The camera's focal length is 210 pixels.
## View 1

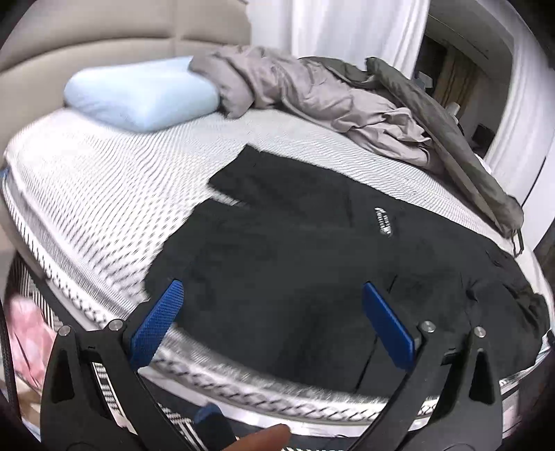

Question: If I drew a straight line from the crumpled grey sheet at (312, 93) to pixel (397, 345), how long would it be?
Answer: About 828 millimetres

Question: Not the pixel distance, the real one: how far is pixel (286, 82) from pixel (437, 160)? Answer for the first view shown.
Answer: About 664 millimetres

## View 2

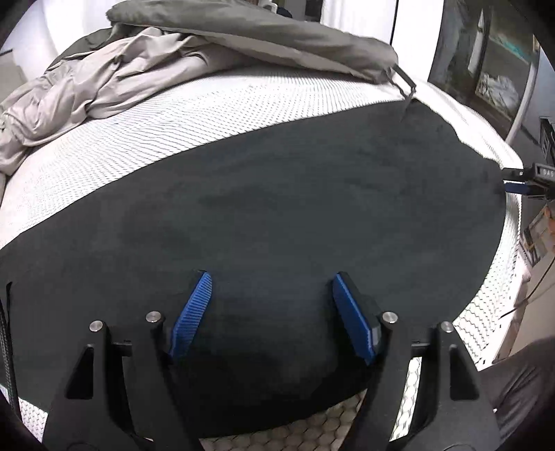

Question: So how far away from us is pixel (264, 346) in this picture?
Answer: About 124 millimetres

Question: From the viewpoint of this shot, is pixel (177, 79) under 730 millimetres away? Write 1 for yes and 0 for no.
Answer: 1

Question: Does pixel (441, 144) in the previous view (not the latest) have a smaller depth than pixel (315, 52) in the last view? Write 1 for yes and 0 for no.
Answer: 0

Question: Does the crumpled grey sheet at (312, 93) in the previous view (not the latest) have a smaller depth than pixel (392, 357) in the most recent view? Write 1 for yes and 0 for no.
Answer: 0

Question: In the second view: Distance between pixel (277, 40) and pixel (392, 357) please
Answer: About 582 millimetres

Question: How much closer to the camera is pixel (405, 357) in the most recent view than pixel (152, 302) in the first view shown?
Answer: 27 millimetres

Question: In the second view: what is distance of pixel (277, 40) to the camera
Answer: About 371 millimetres

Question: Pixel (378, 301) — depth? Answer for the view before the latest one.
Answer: About 91 millimetres

